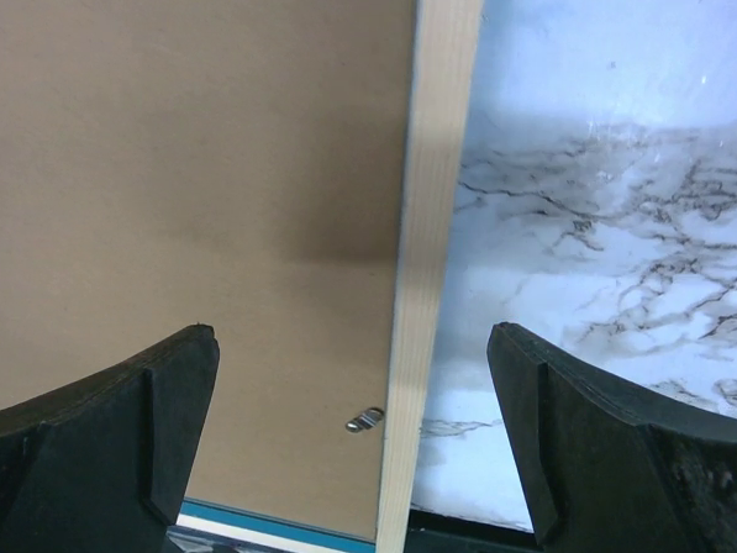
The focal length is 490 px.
**I want to know how far the point at (619, 395) is from the camera. Use a full sentence.**
The photo places the point at (619, 395) at a depth of 8.7 cm.

**Compute the depth of the point at (226, 396) in camera coordinates. Use a full sentence.**
In camera coordinates, the point at (226, 396) has a depth of 23.7 cm.

**in the picture how much farther away the point at (298, 522) is than the point at (72, 504)
Use a full sentence.**
Subtracting the depth of the point at (72, 504) from that of the point at (298, 522) gives 21.2 cm.

**Say which is more distant from the camera: the point at (125, 293) or the point at (183, 548). Use a full sentence.**
In this photo, of the point at (125, 293) and the point at (183, 548), the more distant one is the point at (183, 548).

**Guess how far the point at (475, 224) is from the lens. Use a full sentence.**
The point at (475, 224) sits 16.4 cm from the camera.

**I want to know how far the point at (72, 504) is from the point at (125, 293). Use a full sentence.**
The point at (72, 504) and the point at (125, 293) are 14.8 cm apart.

**Any idea how far the point at (183, 548) is from the point at (475, 224)? Use a full sentence.**
The distance of the point at (183, 548) from the point at (475, 224) is about 33.2 cm.

**Find the distance between the point at (298, 522) and the point at (619, 395). Use a full sentence.**
distance from the point at (298, 522) to the point at (619, 395) is roughly 25.4 cm

